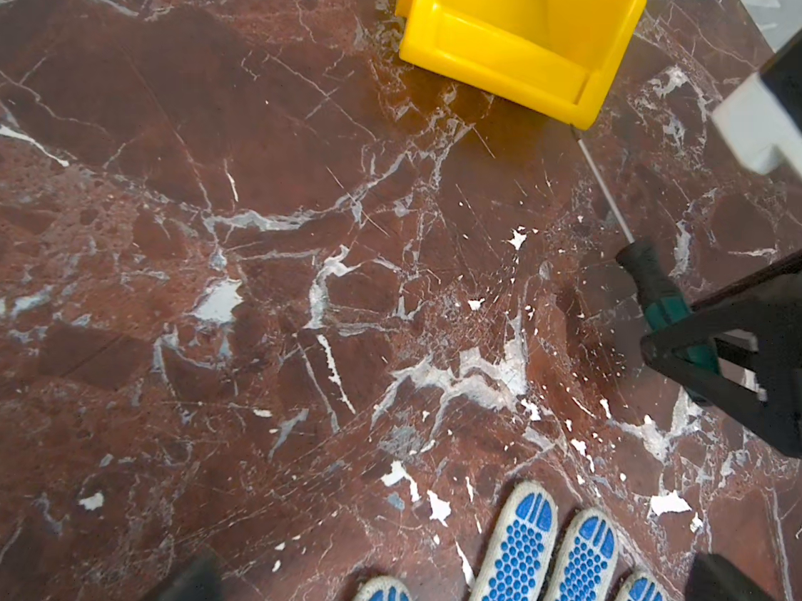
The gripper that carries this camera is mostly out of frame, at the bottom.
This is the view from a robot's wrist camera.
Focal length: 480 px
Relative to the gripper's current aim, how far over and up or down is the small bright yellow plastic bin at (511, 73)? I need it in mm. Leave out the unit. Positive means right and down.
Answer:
(32, -79)
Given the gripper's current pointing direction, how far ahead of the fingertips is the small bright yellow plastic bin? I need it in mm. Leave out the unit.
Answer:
222
